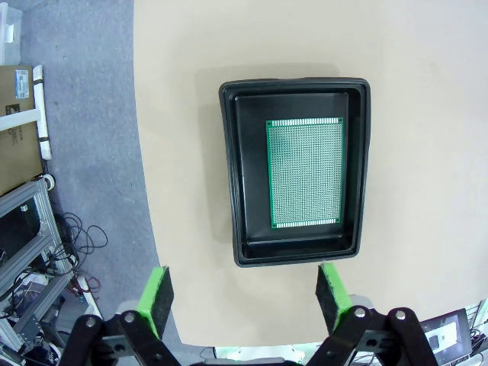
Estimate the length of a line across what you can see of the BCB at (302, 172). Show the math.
Physical span ≈ 8.1 cm
Opposite edges: (268, 174), (343, 170)
Span in the image = sqrt((343 - 268)^2 + (174 - 170)^2) = 75 px
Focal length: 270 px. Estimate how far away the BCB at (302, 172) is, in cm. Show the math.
Depth = focal length * physical span / span in the image = 270 * 8.1 / 75 = 29.2 cm
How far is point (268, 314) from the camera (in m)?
0.356
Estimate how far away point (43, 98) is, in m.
1.058
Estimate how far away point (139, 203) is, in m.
1.255
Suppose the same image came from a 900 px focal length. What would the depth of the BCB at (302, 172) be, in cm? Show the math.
Depth = focal length * physical span / span in the image = 900 * 8.1 / 75 = 97.2 cm
